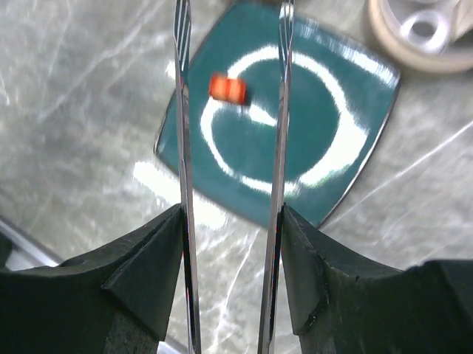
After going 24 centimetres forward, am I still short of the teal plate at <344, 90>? no
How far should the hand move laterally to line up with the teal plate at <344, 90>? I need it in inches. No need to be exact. right 4 inches
